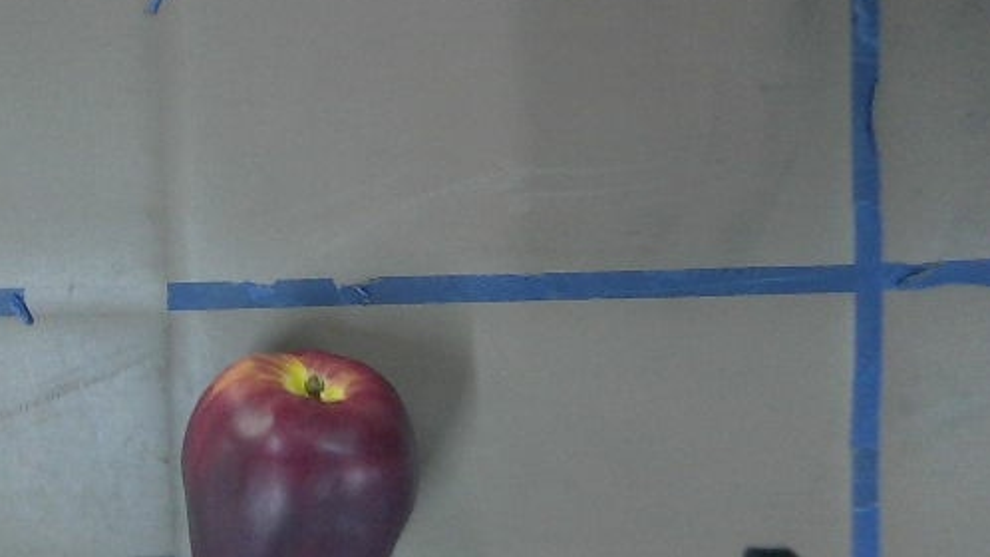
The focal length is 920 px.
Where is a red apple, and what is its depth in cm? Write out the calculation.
Position in the image: (299, 460)
Edge pixels: (185, 496), (414, 496)
Apparent span = 414 - 185 = 229 px
True span ~ 7.3 cm
Depth = focal length * true span / apparent span = 920 * 7.3 / 229 = 29.3 cm
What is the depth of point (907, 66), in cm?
32.2
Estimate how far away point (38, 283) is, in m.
0.33
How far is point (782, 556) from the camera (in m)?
0.14
